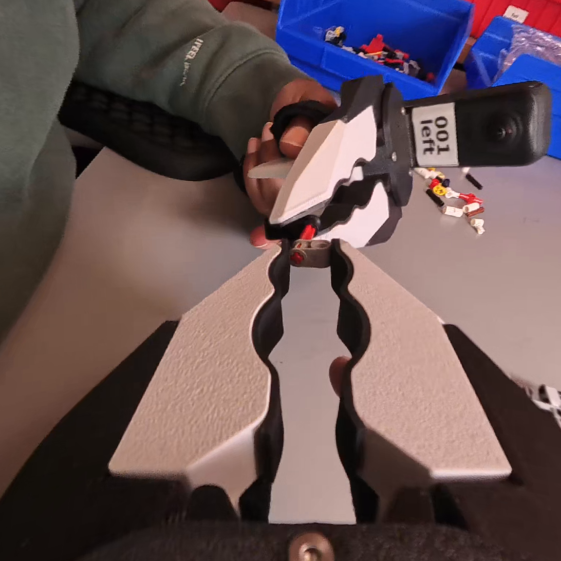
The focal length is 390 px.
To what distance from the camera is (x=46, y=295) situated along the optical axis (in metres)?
0.223

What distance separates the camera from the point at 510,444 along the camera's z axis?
0.210 ft

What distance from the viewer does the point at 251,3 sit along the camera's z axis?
2.345ft

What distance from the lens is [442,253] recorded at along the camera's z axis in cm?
31.7

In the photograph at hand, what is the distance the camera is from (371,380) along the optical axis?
0.078 m

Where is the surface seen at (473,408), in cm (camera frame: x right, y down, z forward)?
(3.7, 2.4, 7.1)

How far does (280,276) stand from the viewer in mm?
121

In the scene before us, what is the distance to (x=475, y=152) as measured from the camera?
235 mm

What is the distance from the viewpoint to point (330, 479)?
18.2 cm

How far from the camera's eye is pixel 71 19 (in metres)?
0.234

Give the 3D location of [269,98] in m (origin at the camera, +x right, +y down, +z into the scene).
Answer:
(-0.006, -0.132, 0.286)
